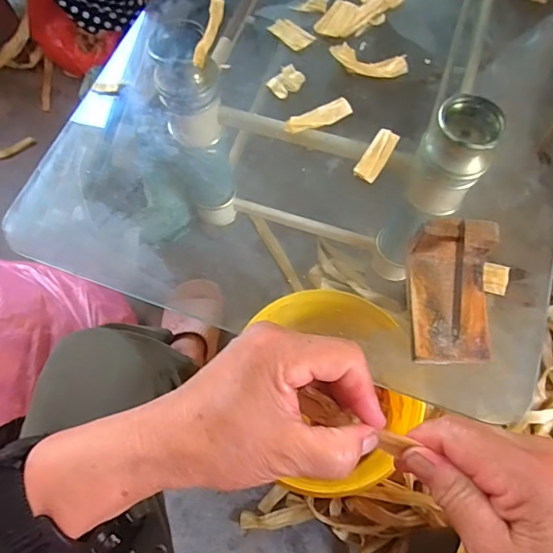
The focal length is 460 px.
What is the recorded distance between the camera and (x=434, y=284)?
1.270 feet

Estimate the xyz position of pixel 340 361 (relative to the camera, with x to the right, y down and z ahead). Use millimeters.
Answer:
(30, 40, 218)

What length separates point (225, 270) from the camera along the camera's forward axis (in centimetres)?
91.0

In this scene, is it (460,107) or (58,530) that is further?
(460,107)

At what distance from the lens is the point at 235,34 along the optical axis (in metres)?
0.66

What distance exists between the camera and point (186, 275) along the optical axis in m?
0.89

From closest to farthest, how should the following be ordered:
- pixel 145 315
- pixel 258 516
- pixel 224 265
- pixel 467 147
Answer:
pixel 467 147 → pixel 258 516 → pixel 145 315 → pixel 224 265

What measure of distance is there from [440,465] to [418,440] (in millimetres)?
15

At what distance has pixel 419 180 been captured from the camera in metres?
0.56

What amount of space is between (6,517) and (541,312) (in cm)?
41.4

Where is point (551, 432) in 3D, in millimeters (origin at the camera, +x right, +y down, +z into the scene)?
(438, 249, 730)

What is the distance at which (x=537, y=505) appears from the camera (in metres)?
0.19

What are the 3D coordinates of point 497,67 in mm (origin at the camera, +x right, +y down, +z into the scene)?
(369, -347, 763)

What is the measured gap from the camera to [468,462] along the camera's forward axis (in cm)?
21.1

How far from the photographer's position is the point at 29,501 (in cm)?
21.0

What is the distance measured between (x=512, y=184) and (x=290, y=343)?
24.98 inches

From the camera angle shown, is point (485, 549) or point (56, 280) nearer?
point (485, 549)

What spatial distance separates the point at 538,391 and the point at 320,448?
0.68m

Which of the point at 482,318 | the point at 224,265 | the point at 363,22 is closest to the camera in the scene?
the point at 482,318

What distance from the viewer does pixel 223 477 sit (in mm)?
207

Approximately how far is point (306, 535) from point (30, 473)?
2.062 ft

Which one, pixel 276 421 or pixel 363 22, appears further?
pixel 363 22

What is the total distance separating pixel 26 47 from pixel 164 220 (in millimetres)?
628
